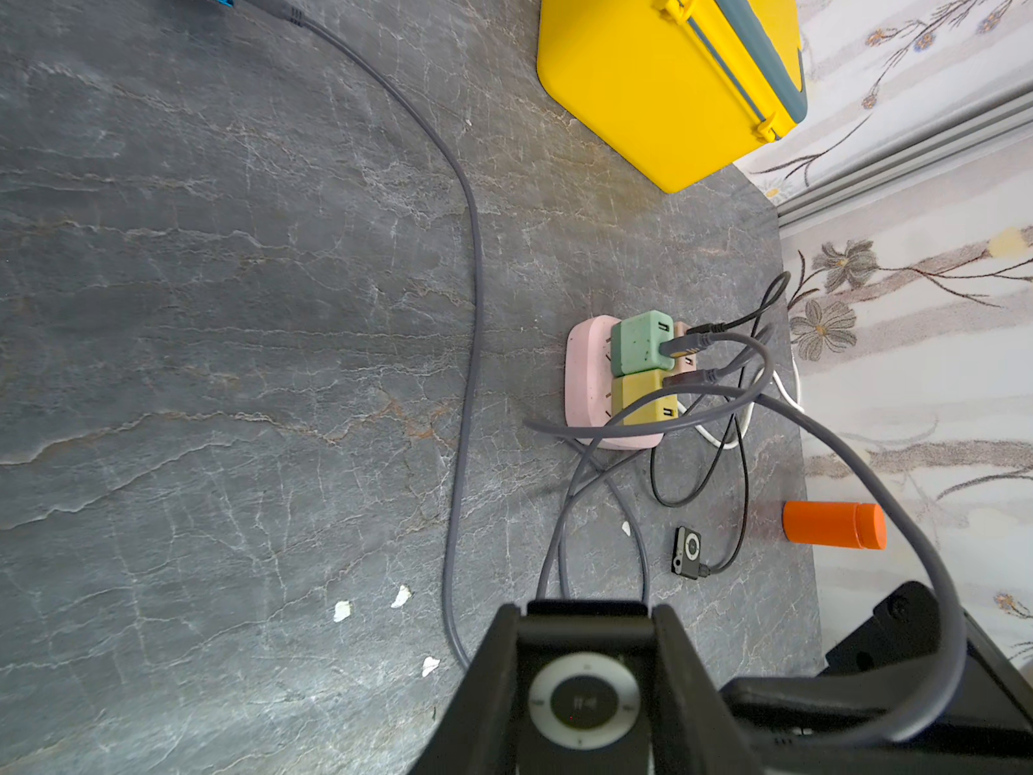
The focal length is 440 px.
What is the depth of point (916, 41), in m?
0.537
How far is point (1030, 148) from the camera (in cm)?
60.3
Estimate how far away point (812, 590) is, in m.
0.642
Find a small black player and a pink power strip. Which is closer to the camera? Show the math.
Small black player: pixel (686, 552), depth ≈ 42.1 cm
Pink power strip: pixel (586, 380), depth ≈ 33.4 cm
Depths: 33.4 < 42.1
Answer: pink power strip
